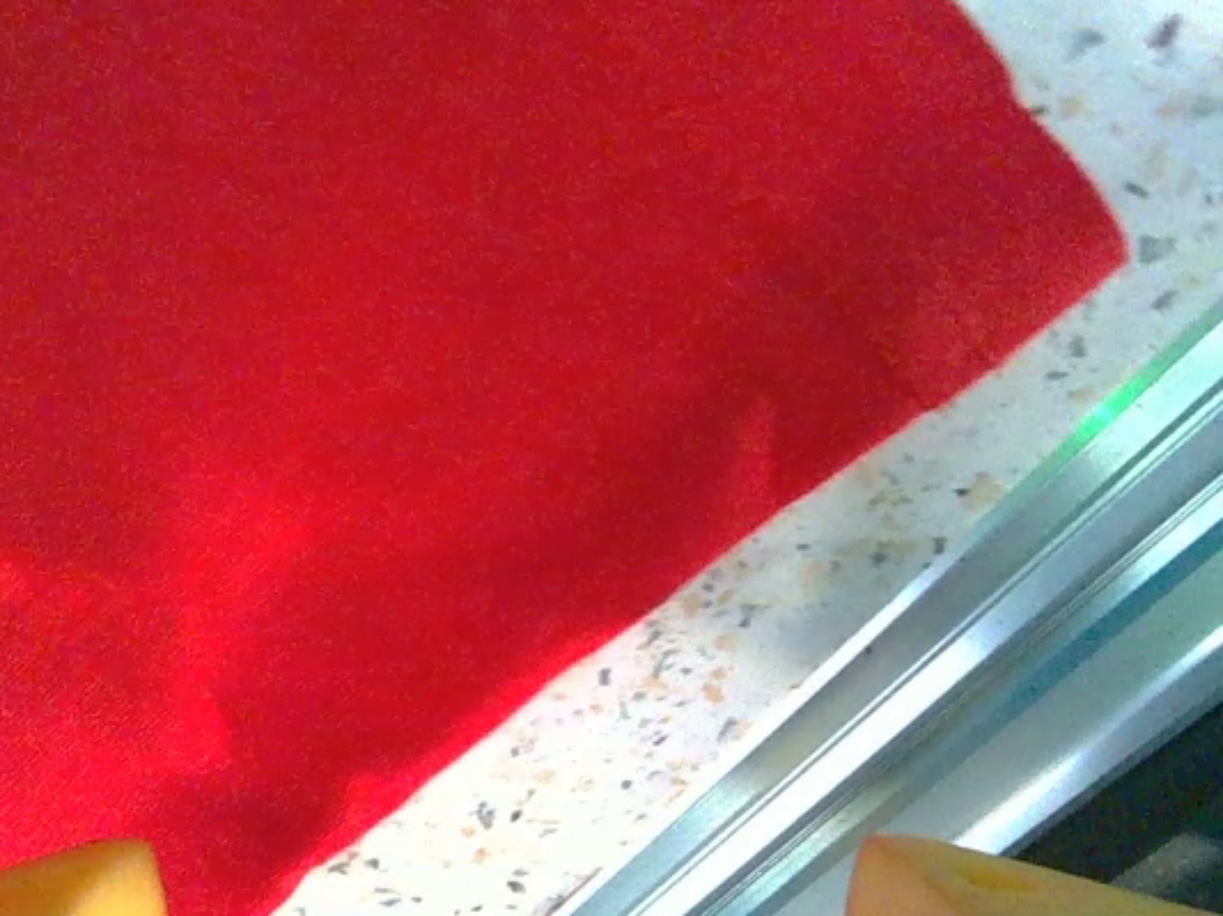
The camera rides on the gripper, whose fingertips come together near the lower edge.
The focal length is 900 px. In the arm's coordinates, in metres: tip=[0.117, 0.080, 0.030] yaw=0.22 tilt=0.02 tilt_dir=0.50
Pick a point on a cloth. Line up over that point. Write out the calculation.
Cloth: pixel (255, 373)
Where the gripper would land: (500, 744)
Gap right in the picture: about -0.025 m
Gap up in the picture: about 0.050 m
Picture right, in the arm's axes = (cos(yaw), sin(yaw)) = (cos(0.22), sin(0.22)) = (0.976, 0.218)
Picture up, in the arm's axes = (-sin(yaw), cos(yaw)) = (-0.218, 0.976)
Move = gap right * picture right + gap up * picture up = -0.025 * (0.976, 0.218) + 0.050 * (-0.218, 0.976) = (-0.035, 0.043) m
Target = tip + move = (0.117, 0.080) + (-0.035, 0.043) = (0.082, 0.123) m
Distance to move = sqrt((-0.035)^2 + 0.043^2) = 0.055 m
Lined up to begin with (within 0.02 m)? 0.055 >= 0.02, so no
